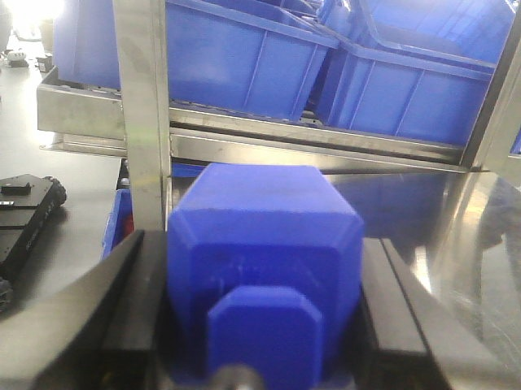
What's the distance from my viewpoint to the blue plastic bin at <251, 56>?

Roughly 0.702 metres

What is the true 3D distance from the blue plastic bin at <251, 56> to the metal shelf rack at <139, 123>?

Roughly 0.239 metres

